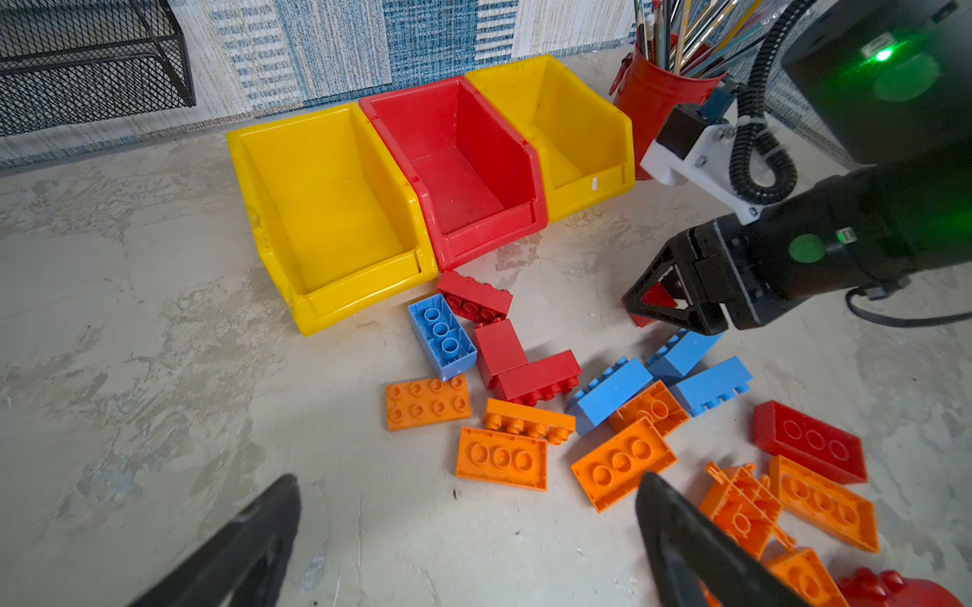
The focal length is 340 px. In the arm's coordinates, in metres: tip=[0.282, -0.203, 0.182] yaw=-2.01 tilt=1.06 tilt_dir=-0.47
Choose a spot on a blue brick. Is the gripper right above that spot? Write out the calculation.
Blue brick: at (447, 344)
Spot straight below the gripper: (448, 519)
Offset right in the picture ~ -0.005 m
Offset up in the picture ~ 0.112 m
Picture right, in the arm's axes = (cos(yaw), sin(yaw)) = (cos(-2.01), sin(-2.01)) = (-0.425, -0.905)
Picture up, in the arm's axes = (-sin(yaw), cos(yaw)) = (0.905, -0.425)
Move = offset right * picture right + offset up * picture up = -0.005 * (-0.425, -0.905) + 0.112 * (0.905, -0.425) = (0.103, -0.043) m
New position = tip + move = (0.282, -0.203) + (0.103, -0.043) = (0.385, -0.246) m
Length of the move = sqrt(0.103**2 + (-0.043)**2) = 0.112 m
Lined up (within 0.02 m)? 0.112 >= 0.02, so no
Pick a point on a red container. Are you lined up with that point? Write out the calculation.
Red container: at (467, 161)
Spot straight below the gripper: (448, 519)
Offset right in the picture ~ 0.016 m
Offset up in the picture ~ 0.343 m
Picture right, in the arm's axes = (cos(yaw), sin(yaw)) = (cos(-2.01), sin(-2.01)) = (-0.425, -0.905)
Picture up, in the arm's axes = (-sin(yaw), cos(yaw)) = (0.905, -0.425)
Move = offset right * picture right + offset up * picture up = 0.016 * (-0.425, -0.905) + 0.343 * (0.905, -0.425) = (0.304, -0.160) m
New position = tip + move = (0.282, -0.203) + (0.304, -0.160) = (0.586, -0.363) m
Length of the move = sqrt(0.304**2 + (-0.160)**2) = 0.344 m
Lined up (within 0.02 m)? 0.344 >= 0.02, so no
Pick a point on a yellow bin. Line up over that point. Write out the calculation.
Yellow bin: at (329, 194)
Spot straight below the gripper: (448, 519)
Offset right in the picture ~ -0.136 m
Offset up in the picture ~ 0.282 m
Picture right, in the arm's axes = (cos(yaw), sin(yaw)) = (cos(-2.01), sin(-2.01)) = (-0.425, -0.905)
Picture up, in the arm's axes = (-sin(yaw), cos(yaw)) = (0.905, -0.425)
Move = offset right * picture right + offset up * picture up = -0.136 * (-0.425, -0.905) + 0.282 * (0.905, -0.425) = (0.313, 0.003) m
New position = tip + move = (0.282, -0.203) + (0.313, 0.003) = (0.595, -0.200) m
Length of the move = sqrt(0.313**2 + 0.003**2) = 0.313 m
Lined up before moving (within 0.02 m)? 0.313 >= 0.02, so no
